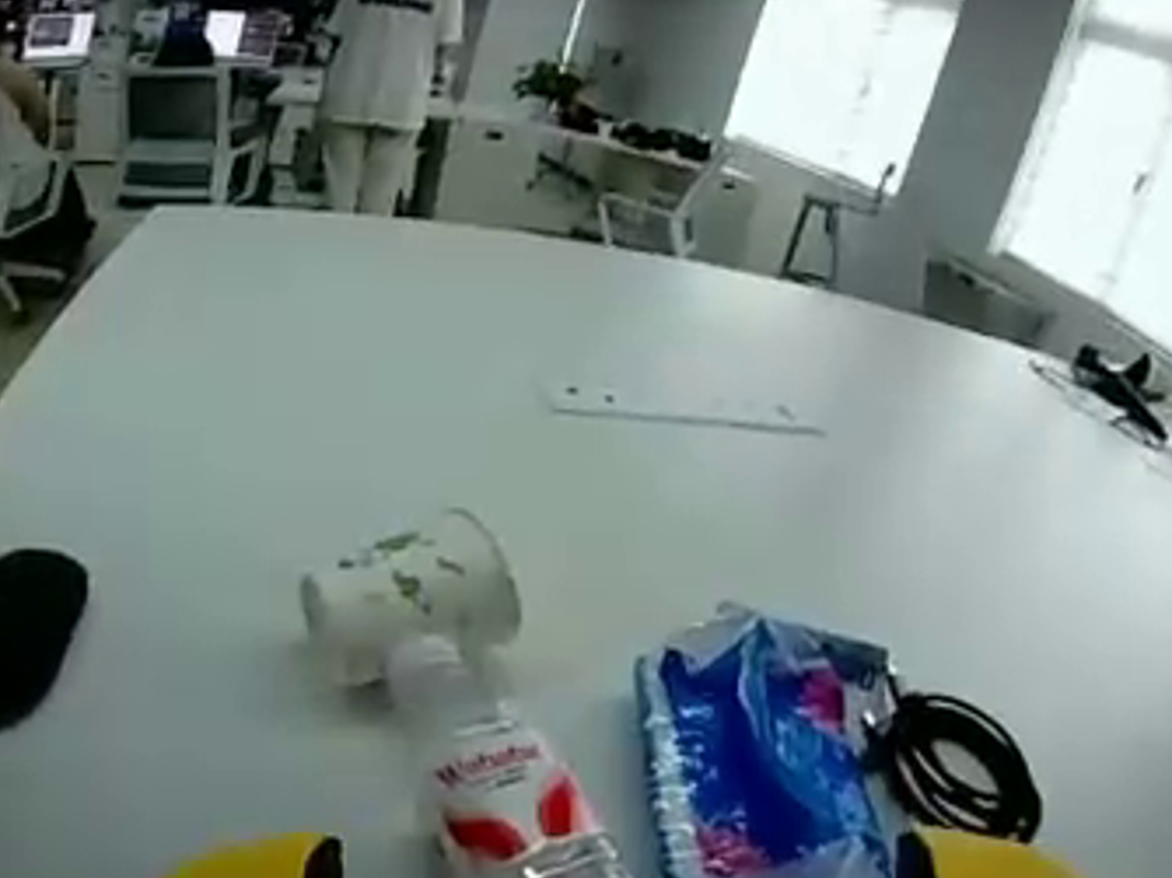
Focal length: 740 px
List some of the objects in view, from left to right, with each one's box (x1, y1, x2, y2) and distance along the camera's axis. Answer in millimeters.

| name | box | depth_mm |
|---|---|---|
| office chair | [119, 66, 262, 203] | 2060 |
| computer monitor | [231, 10, 294, 66] | 2470 |
| white paper cup | [301, 511, 521, 686] | 304 |
| green potted plant | [514, 59, 588, 119] | 3375 |
| white ruler | [546, 378, 826, 437] | 641 |
| office chair | [598, 147, 724, 259] | 3083 |
| coiled black cable | [868, 693, 1043, 843] | 339 |

